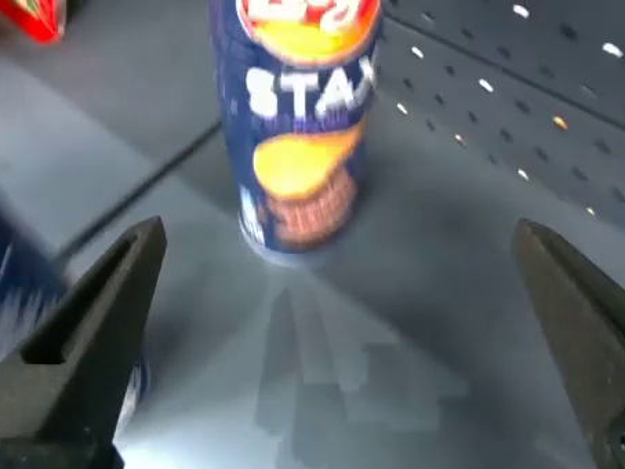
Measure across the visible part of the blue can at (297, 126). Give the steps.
True size ≈ 5.4 cm
Edge pixels: (225, 126), (363, 126)
Size in the image = 363 − 225 = 138 px
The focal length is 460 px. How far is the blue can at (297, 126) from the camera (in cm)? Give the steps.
Depth = focal length × true size ÷ size in the image = 460 × 5.4 ÷ 138 = 18.0 cm
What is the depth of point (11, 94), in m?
0.318
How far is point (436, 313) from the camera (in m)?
0.243
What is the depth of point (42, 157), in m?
0.291
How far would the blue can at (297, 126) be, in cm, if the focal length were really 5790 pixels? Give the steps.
Depth = focal length × true size ÷ size in the image = 5790 × 5.4 ÷ 138 = 226.6 cm
